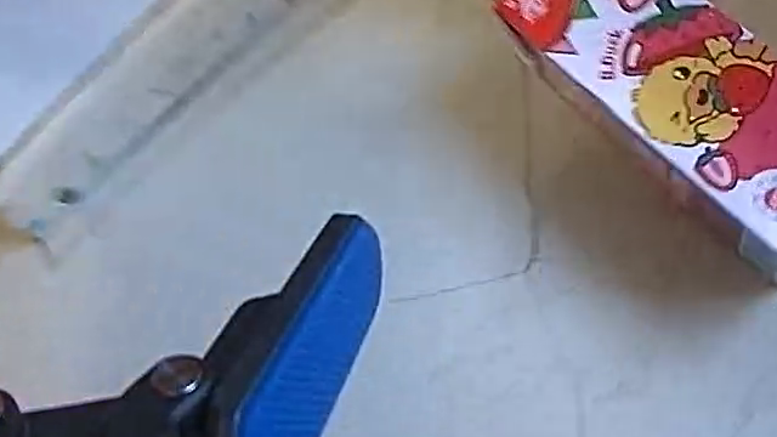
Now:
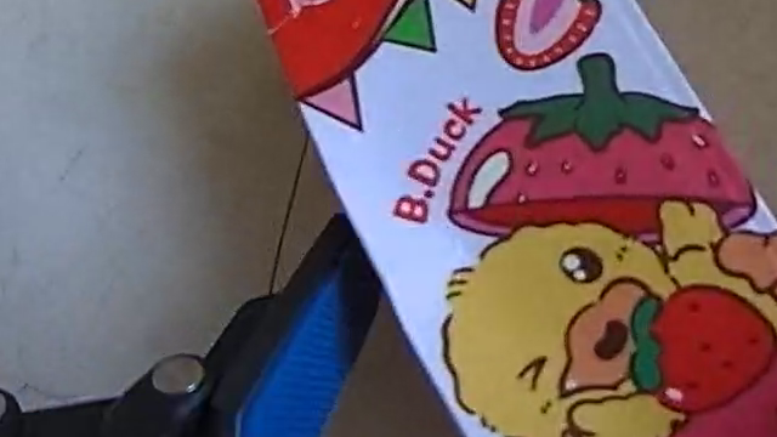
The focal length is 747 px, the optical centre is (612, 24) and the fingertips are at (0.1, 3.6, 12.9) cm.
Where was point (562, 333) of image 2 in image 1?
[682, 100]
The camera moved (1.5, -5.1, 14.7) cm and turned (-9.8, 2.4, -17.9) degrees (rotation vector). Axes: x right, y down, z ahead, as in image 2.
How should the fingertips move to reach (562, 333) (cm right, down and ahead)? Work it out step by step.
Same point in image 1: (682, 100)
Lens distortion: significant, but it mostly cancels in the depth
With the camera's turn undone = (682, 100) rotated by (9.8, -2.4, 17.9) degrees = (644, -13)
Shift in y = -13 - 333 = -346 px
Pixels from centre = -13 - 24 = -37 px
Depth = (focal length × move down - pixels from centre × move ahead) / shift = (747 × (-5.1) - (-37) × 14.7) / (-346) = (-3809.7 - (-543.9)) / (-346) = -3265.8 / (-346) = 9.4 cm
Right of the camera ≈ -0.7 cm
Down from the camera ≈ 4.2 cm
From the fingertips = (right, down, depth) - fingertips = (-0.7, 4.2, 9.4) - (0.1, 3.6, 12.9) = (-0.8, 0.6, -3.5) cm
If I closed now, would that point be between the fingertips? maybe
